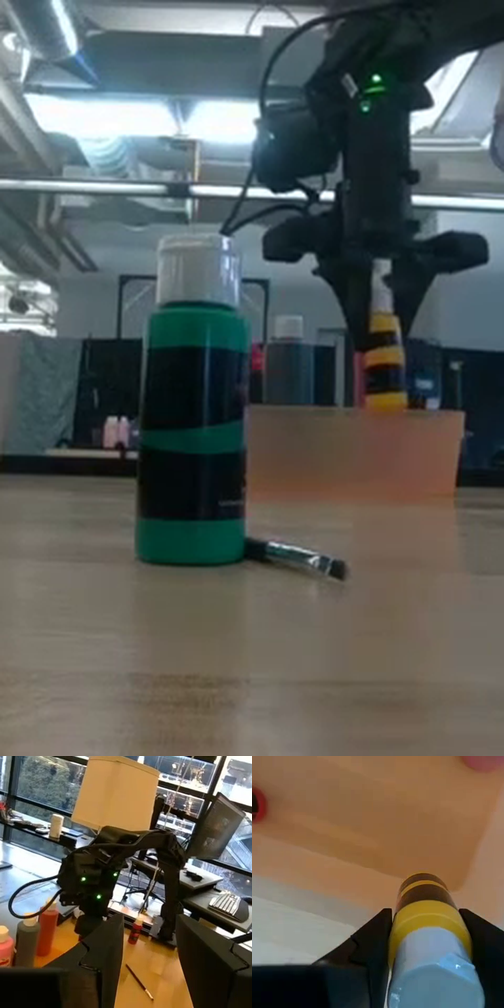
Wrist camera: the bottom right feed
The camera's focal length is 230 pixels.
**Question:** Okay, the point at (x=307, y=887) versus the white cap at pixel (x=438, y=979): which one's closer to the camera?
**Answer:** the white cap at pixel (x=438, y=979)

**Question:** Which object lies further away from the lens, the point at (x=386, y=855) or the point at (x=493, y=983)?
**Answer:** the point at (x=386, y=855)

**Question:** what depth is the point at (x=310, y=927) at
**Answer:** roughly 9.8 inches

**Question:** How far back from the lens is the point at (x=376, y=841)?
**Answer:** roughly 8.5 inches

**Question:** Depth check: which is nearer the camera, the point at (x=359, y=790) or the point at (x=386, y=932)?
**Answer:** the point at (x=386, y=932)

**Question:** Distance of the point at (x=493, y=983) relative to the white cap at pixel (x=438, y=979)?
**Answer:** roughly 0.8 inches

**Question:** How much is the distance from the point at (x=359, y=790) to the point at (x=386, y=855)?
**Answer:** roughly 2.5 inches

